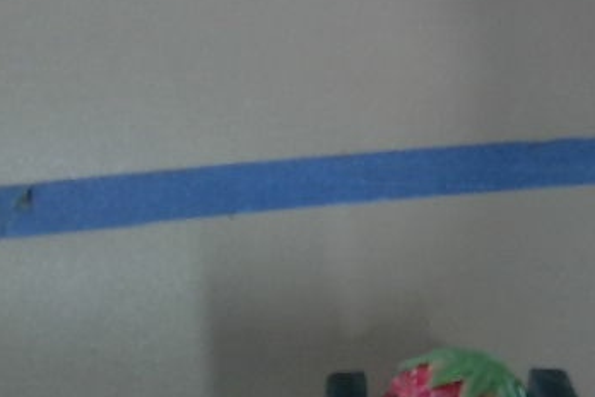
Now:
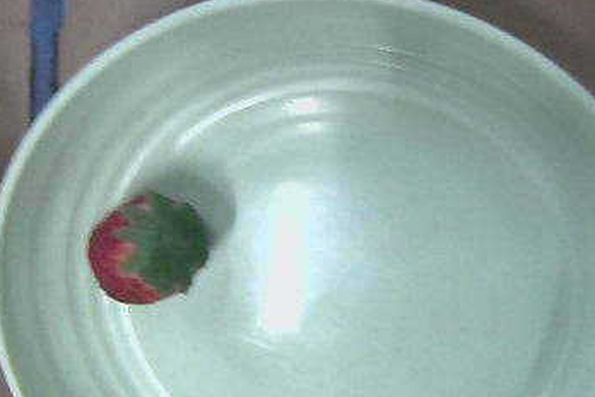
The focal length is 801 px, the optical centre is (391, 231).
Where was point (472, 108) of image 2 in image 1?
out of view
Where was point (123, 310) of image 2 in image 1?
out of view
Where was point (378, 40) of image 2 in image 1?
out of view
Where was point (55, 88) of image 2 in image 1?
out of view
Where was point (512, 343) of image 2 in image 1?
out of view
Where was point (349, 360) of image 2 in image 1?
out of view
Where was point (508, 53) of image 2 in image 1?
out of view
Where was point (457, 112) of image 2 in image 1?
out of view
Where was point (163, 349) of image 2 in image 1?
out of view
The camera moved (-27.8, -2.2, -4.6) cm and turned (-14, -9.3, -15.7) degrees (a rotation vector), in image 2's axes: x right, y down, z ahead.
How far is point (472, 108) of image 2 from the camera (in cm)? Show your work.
In image 1: out of view, so can't triangulate
Depth by eye ≈ 21.0 cm
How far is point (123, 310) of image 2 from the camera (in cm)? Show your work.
In image 1: out of view, so can't triangulate
Depth by eye ≈ 25.2 cm
